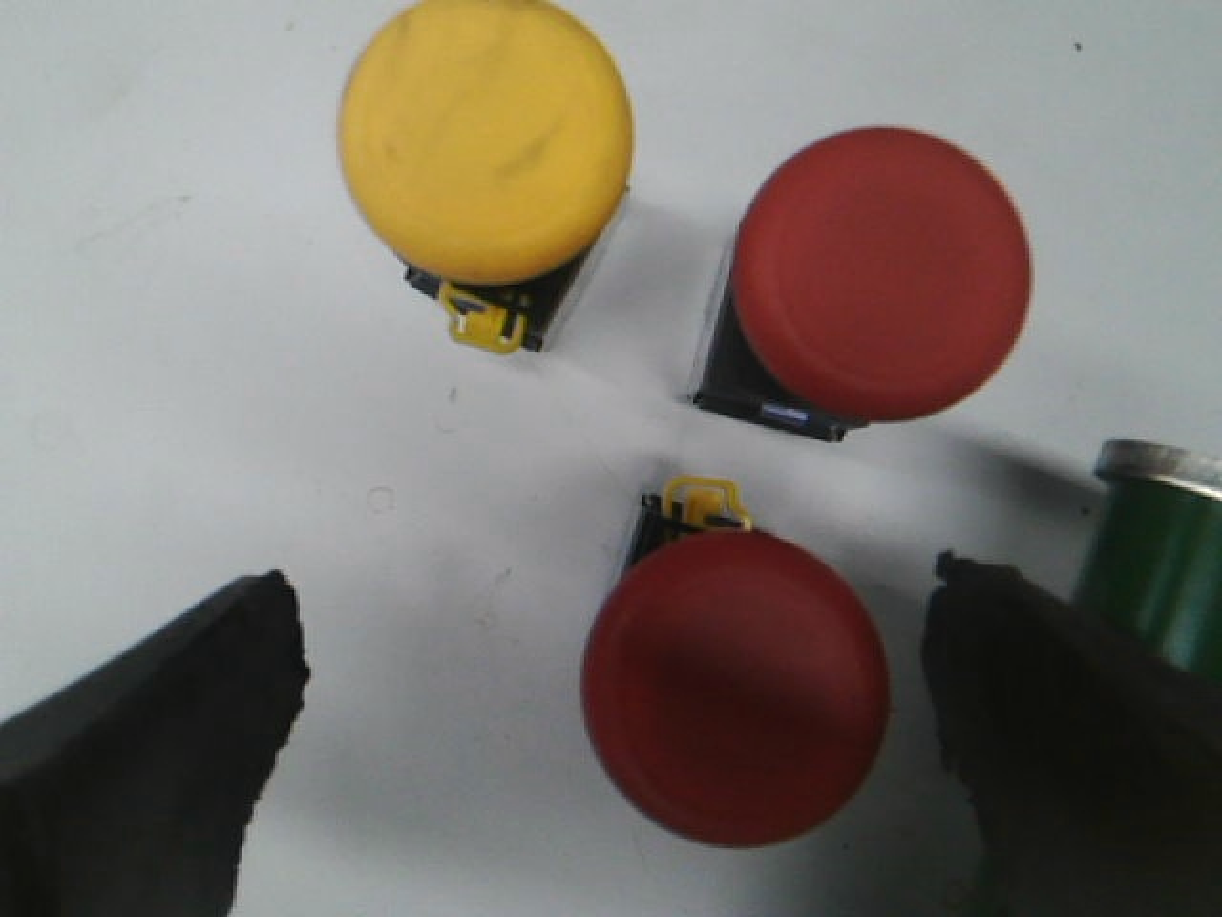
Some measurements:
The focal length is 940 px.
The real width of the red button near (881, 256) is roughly 38 mm.
